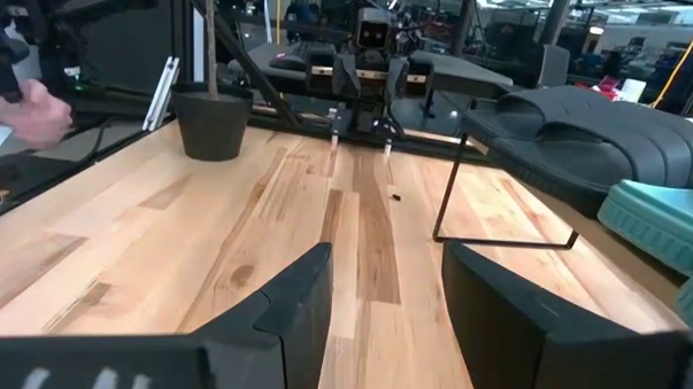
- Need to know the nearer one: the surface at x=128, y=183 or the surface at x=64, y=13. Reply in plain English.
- It looks like the surface at x=128, y=183 is nearer.
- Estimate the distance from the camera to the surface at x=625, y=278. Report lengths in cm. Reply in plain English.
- I'd say 45.0cm.
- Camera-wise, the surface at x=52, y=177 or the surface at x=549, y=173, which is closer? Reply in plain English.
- I'd say the surface at x=549, y=173.
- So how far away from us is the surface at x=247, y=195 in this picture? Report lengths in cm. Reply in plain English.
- That's 50.7cm.
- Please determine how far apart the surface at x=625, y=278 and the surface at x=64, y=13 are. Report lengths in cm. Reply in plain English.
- Best guess: 104.2cm.
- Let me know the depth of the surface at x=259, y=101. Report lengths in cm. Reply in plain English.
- Estimated at 81.1cm.
